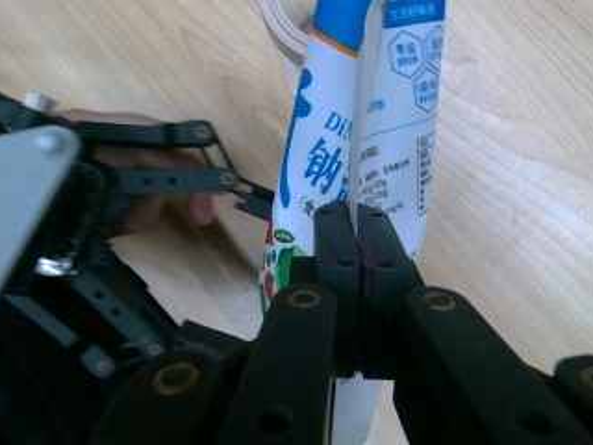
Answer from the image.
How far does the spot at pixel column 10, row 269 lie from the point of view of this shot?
~11.8 cm
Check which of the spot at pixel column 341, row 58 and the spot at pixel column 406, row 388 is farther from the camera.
The spot at pixel column 341, row 58
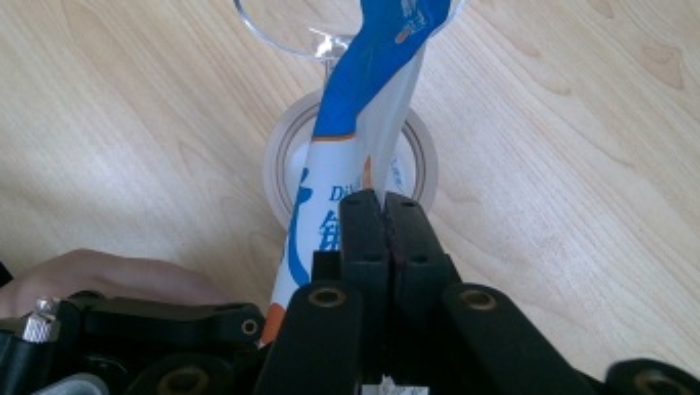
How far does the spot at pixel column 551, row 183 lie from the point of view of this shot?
~29.7 cm
